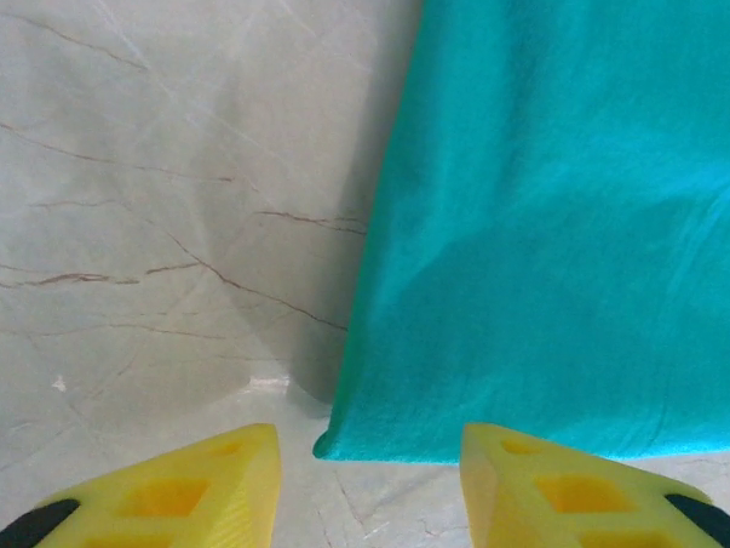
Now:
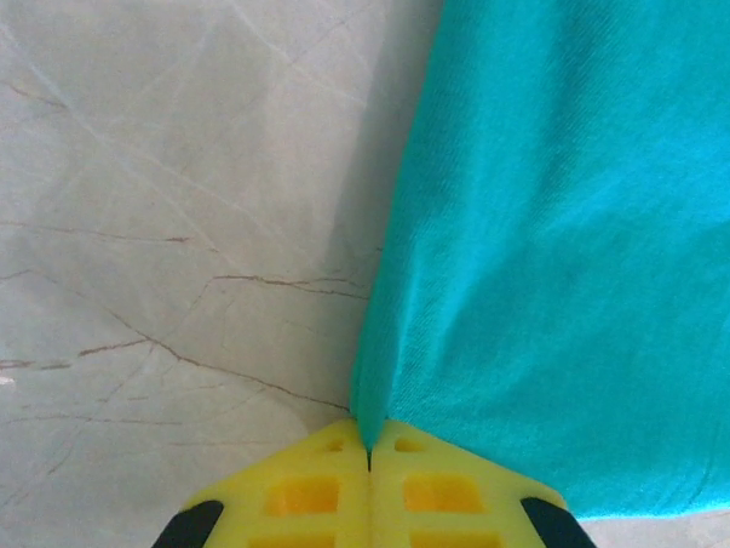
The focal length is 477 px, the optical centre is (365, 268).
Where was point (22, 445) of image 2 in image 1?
[99, 348]
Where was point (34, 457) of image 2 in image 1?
[107, 359]
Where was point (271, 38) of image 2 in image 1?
[303, 18]
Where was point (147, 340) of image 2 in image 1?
[199, 263]
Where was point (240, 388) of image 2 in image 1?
[272, 310]
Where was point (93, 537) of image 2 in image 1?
[150, 434]
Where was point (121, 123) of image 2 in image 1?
[187, 82]
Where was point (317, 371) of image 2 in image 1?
[335, 299]
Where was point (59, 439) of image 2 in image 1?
[127, 345]
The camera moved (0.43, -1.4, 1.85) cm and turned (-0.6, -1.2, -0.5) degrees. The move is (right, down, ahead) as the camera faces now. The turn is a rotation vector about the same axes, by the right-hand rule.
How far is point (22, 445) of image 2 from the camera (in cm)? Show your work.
Match in image 1: (99, 348)
Lens distortion: small
Corrected for the turn = (99, 348) rotated by (0.6, 1.2, 0.5) degrees = (112, 340)
Parallax in y = 340 - 445 = -105 px
Pixels from centre = 340 - 268 = 72 px
Depth = (focal length * move down - pixels from centre * move ahead) / parallax = (477 * (-1.4) - 72 * 1.85) / (-105) = (-667.8 - 133.2) / (-105) = -801 / (-105) = 7.6 cm
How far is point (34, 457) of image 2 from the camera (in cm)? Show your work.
Match in image 1: (107, 359)
Lens distortion: small
Corrected for the turn = (107, 359) rotated by (0.6, 1.2, 0.5) degrees = (119, 351)
Parallax in y = 351 - 457 = -106 px
Pixels from centre = 351 - 268 = 83 px
Depth = (focal length * move down - pixels from centre * move ahead) / parallax = (477 * (-1.4) - 83 * 1.85) / (-106) = (-667.8 - 153.55) / (-106) = -821.35 / (-106) = 7.7 cm
